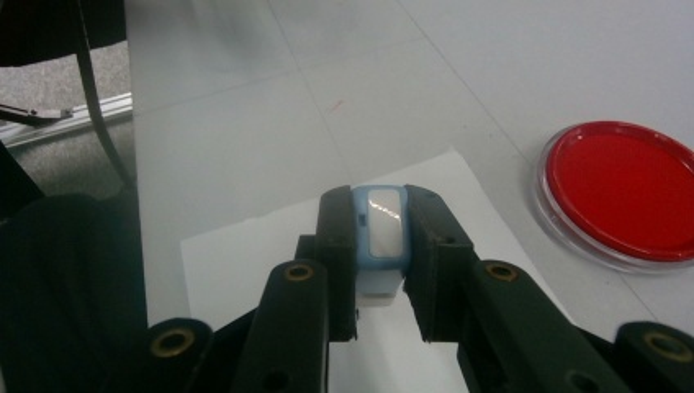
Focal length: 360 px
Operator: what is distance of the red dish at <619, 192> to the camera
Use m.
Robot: ~0.163 m
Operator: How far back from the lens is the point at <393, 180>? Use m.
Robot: ~0.185 m
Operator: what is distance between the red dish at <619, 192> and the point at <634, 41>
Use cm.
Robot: ~14.3 cm
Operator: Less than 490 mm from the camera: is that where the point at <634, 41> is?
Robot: yes
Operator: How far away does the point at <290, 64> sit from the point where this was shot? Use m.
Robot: ~0.235 m
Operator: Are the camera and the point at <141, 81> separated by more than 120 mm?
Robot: yes
